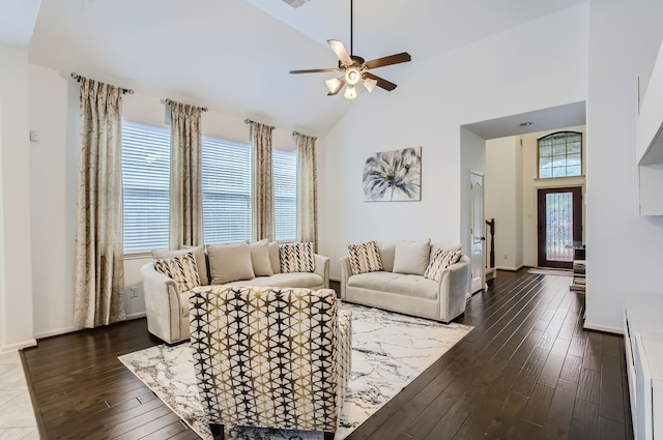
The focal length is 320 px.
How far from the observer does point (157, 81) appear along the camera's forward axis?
415cm

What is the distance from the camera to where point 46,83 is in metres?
3.49

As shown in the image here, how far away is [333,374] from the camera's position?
1667mm

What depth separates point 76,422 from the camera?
205 centimetres

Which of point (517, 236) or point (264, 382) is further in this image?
point (517, 236)

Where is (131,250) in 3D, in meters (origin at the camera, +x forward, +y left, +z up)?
(4.12, 2.54, -0.38)

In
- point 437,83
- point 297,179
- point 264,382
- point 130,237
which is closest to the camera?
point 264,382

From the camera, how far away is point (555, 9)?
3969 millimetres

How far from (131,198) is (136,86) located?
1.40 m

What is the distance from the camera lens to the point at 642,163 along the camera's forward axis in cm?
267

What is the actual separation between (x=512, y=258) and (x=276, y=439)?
25.0 feet

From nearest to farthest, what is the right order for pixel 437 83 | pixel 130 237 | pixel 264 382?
pixel 264 382 → pixel 130 237 → pixel 437 83

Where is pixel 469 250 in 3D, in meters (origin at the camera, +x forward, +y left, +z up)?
(5.22, -2.22, -0.48)

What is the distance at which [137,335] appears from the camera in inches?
140

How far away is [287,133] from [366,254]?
2712 mm

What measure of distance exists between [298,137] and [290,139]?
167mm

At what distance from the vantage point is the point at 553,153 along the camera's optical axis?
8258 mm

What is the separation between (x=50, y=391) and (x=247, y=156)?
3.84 metres

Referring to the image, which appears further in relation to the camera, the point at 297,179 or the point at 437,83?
the point at 297,179

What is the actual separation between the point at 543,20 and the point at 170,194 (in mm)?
5323

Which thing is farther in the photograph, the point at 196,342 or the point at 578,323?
the point at 578,323

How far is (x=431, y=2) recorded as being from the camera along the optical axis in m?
3.88

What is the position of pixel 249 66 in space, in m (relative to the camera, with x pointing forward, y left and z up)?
(4.55, 1.15, 2.15)
